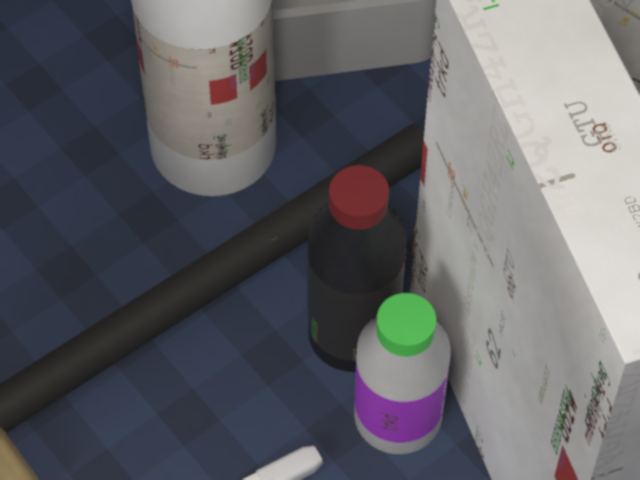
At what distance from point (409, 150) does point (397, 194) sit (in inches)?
1.16

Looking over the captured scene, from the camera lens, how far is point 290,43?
47.87 inches

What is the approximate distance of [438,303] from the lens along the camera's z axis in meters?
1.11

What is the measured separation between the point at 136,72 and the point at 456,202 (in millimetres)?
314

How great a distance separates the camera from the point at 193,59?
108.5 cm

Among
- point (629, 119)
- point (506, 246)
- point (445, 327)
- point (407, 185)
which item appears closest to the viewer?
point (629, 119)

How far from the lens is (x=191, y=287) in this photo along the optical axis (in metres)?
1.15

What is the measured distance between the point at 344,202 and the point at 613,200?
0.658 ft

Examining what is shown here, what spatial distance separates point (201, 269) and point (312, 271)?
98mm

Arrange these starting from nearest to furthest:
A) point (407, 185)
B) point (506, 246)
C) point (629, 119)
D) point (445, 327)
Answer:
point (629, 119)
point (506, 246)
point (445, 327)
point (407, 185)

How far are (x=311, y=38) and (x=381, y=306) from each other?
236 millimetres

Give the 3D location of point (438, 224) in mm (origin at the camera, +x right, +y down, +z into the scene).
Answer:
(62, -8, 1058)

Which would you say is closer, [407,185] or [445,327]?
[445,327]

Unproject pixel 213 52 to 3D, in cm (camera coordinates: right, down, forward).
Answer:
(-5.7, -10.0, 108.0)

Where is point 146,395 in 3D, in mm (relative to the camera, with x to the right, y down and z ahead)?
(-97, 87, 1141)

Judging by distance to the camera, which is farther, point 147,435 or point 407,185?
point 407,185

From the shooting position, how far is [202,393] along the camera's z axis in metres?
1.14

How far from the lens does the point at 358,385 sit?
3.565ft

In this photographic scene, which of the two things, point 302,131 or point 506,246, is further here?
point 302,131

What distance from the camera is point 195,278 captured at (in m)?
1.15

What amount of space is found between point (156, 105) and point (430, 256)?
180 mm

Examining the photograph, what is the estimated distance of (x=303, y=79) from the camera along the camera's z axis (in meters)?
1.25

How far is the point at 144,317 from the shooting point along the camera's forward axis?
3.732 feet
